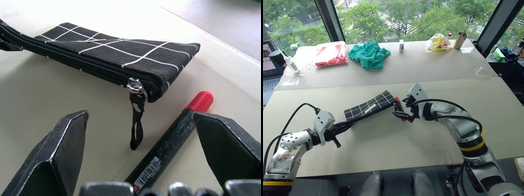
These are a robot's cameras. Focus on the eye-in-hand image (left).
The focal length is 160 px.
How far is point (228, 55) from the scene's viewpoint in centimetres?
21.4

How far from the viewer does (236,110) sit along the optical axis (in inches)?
6.51

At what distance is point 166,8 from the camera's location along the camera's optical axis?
0.962 feet

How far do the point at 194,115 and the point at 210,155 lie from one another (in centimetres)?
2.5

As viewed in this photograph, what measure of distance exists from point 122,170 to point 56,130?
8.4 cm

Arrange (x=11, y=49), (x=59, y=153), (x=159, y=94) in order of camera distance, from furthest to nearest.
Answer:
(x=11, y=49) > (x=159, y=94) > (x=59, y=153)

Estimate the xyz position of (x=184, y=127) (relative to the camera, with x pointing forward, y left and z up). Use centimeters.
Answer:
(14.2, -4.9, -2.6)

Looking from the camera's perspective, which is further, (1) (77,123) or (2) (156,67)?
(2) (156,67)

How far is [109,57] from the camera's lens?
0.124 meters

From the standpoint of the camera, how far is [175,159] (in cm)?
13.9

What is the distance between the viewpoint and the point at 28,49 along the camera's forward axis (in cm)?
17.2

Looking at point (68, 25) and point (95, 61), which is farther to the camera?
point (68, 25)

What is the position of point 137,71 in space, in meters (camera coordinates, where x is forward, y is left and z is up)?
(0.104, -0.006, 0.017)

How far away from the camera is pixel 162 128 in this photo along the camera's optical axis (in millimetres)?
153

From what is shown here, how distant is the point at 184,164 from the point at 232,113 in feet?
0.252

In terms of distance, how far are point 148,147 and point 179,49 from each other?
0.323 ft

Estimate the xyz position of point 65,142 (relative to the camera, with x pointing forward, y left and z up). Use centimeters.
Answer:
(6.5, 2.6, -1.8)

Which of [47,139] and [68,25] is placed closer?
[47,139]

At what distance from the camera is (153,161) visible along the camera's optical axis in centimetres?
12.7

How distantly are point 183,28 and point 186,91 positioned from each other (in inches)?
5.13

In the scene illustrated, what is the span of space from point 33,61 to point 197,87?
212mm

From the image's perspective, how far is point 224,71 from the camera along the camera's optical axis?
196 millimetres

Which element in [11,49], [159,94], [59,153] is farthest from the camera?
[11,49]
